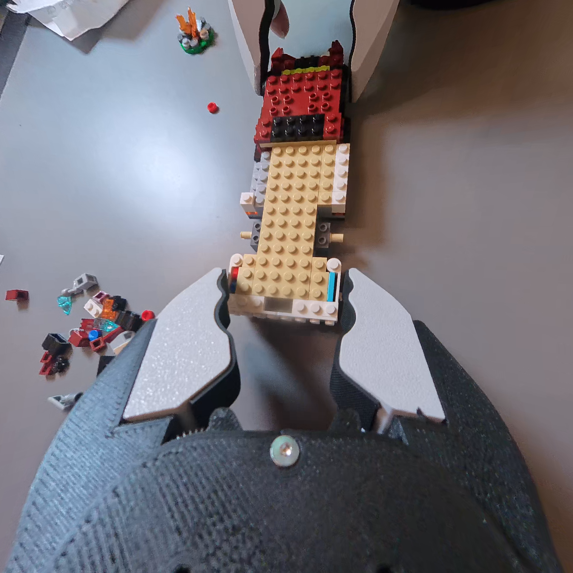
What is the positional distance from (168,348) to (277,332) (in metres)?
0.083

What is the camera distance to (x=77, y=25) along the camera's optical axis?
243mm

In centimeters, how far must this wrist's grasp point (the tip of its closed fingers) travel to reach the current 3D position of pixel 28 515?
12.2

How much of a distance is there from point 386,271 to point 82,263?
0.234 m

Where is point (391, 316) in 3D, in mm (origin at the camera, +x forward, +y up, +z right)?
(92, -12, 41)

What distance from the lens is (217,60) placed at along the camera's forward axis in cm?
21.3

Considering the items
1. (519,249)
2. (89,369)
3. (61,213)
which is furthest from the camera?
(61,213)

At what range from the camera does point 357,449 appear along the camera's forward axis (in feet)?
0.164

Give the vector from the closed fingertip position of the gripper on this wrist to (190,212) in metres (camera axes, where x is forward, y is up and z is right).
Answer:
(0.041, 0.049, -0.074)

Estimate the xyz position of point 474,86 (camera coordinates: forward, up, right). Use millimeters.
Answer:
(159, 132, 125)

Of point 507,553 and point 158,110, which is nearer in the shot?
point 507,553

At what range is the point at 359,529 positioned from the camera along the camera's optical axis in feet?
0.132

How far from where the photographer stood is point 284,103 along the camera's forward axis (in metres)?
0.153

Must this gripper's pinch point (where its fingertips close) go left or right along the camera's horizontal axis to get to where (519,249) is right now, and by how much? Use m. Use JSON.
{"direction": "right", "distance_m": 0.131}

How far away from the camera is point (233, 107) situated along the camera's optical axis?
0.198 meters

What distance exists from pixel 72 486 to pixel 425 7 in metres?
0.315

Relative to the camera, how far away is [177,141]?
203 mm

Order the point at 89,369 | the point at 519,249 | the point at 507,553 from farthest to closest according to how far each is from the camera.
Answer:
1. the point at 89,369
2. the point at 519,249
3. the point at 507,553

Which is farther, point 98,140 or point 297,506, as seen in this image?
point 98,140

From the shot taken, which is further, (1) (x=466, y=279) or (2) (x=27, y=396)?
(2) (x=27, y=396)

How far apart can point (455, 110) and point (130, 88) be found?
279mm

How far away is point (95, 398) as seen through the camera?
0.063m

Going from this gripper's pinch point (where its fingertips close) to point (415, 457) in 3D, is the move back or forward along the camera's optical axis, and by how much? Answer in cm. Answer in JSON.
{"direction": "back", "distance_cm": 9.5}

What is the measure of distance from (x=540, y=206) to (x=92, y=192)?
12.81 inches

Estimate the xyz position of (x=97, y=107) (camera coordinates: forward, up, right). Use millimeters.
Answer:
(233, 174, -183)

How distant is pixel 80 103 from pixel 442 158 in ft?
1.088

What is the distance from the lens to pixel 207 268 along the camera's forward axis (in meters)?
0.173
